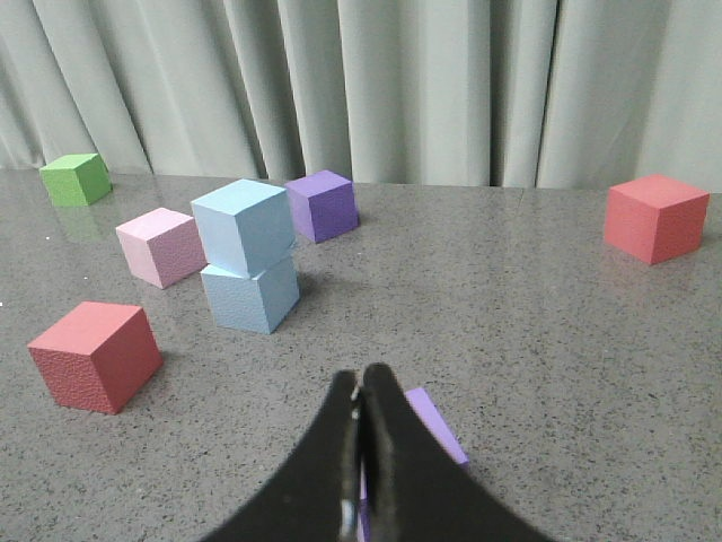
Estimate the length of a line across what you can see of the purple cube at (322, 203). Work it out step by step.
True size ≈ 7.9 cm
Opposite edges: (315, 173), (331, 237)
Apparent size = √((331 - 315)² + (237 - 173)²) = 66 px
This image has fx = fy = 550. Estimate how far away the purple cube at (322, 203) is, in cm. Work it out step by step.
Depth = focal length · true size / apparent size = 550 · 7.9 / 66 = 65.8 cm
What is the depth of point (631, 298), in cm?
49.1
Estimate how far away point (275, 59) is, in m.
0.794
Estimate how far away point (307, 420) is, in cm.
40.7
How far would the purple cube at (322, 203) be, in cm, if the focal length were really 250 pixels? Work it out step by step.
Depth = focal length · true size / apparent size = 250 · 7.9 / 66 = 29.9 cm
